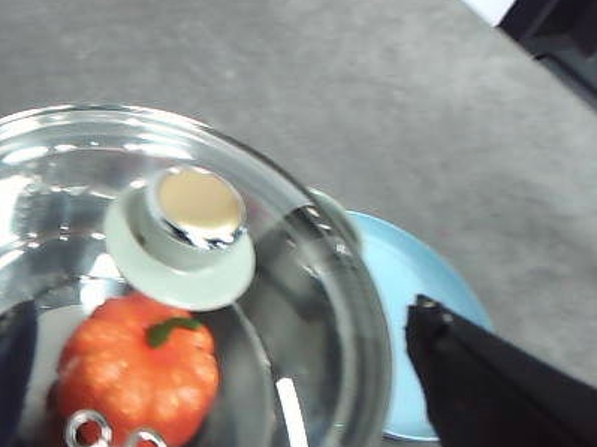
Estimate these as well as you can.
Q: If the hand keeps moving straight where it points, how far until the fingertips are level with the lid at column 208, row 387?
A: Approximately 15.9 cm
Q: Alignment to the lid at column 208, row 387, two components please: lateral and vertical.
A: 0.8 cm left and 13.7 cm down
